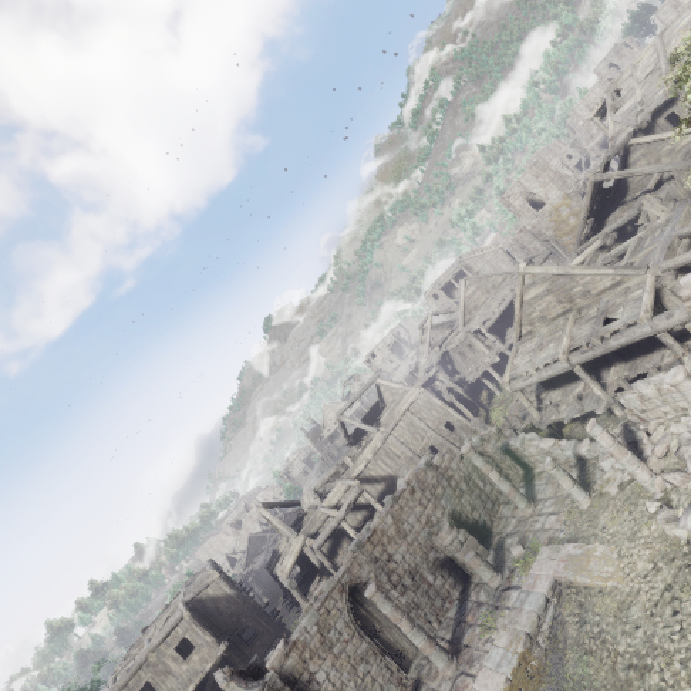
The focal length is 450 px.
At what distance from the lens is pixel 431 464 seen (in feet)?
72.9

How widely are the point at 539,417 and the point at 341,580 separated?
40.8ft

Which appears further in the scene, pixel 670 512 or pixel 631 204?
pixel 631 204

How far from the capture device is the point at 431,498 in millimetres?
21712

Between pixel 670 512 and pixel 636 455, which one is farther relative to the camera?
pixel 636 455

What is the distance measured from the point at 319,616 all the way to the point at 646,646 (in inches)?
454

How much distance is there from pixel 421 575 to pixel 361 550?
2.86m

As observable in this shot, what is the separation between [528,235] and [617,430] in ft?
134

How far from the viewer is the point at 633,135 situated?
94.2 feet

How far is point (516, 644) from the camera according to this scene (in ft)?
48.1

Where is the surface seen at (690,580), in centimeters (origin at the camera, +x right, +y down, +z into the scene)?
(847, 571, 1106)

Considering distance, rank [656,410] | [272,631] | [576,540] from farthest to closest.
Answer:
[272,631]
[576,540]
[656,410]

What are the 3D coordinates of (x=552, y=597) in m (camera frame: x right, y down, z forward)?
(6.98, 8.36, 15.49)

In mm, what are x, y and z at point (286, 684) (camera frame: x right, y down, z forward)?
(-1992, 11943, 17385)

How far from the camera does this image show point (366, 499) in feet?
108

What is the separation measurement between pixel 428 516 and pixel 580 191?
139ft

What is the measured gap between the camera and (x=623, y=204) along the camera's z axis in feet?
89.1

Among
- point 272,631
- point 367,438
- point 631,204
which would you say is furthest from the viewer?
point 367,438

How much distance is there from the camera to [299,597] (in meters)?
28.3

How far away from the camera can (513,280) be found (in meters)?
40.0

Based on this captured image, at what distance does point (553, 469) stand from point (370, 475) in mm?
18193

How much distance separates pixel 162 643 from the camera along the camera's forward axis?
26.7 meters

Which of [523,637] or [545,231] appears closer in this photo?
[523,637]
